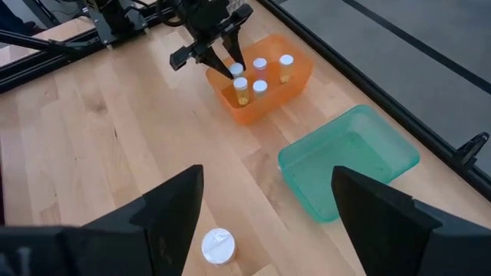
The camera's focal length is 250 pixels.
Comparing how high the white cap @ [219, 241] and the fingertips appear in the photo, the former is lower.
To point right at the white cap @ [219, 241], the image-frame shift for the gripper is down.
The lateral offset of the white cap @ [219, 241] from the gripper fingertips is 4.6 cm to the left.
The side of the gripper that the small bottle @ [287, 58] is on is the right.
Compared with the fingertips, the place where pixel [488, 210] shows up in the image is lower.
